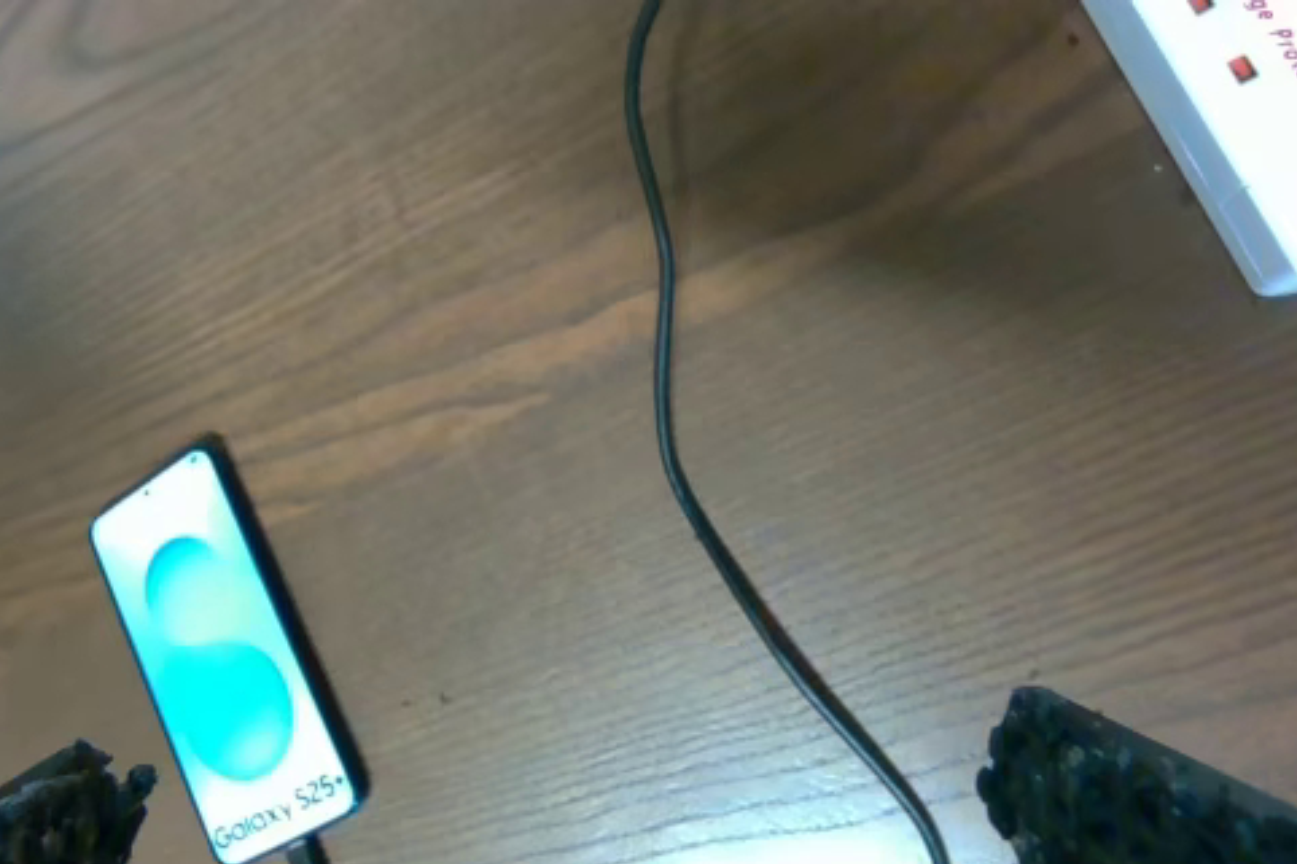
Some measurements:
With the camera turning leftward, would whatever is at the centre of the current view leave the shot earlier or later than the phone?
earlier
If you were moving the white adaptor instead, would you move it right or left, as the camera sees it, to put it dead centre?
left
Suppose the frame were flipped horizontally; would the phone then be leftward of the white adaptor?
no
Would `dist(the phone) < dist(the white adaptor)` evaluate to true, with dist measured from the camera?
no
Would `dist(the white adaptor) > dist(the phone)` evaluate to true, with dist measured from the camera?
no
